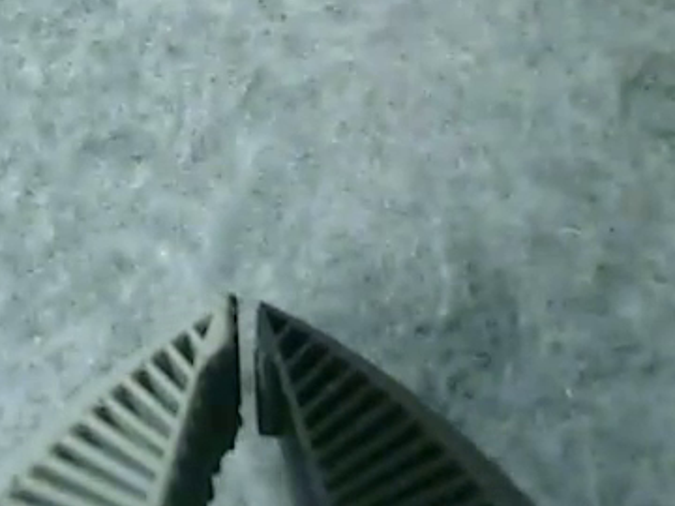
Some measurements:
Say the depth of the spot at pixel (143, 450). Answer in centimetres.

~9.8 cm

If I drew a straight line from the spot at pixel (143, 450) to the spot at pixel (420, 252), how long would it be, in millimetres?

~71 mm

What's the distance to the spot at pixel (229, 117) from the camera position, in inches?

~6.3 in

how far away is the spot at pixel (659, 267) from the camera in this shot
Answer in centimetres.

~15.1 cm

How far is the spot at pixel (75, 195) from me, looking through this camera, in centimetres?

~16.0 cm

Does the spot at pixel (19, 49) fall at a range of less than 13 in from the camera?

yes

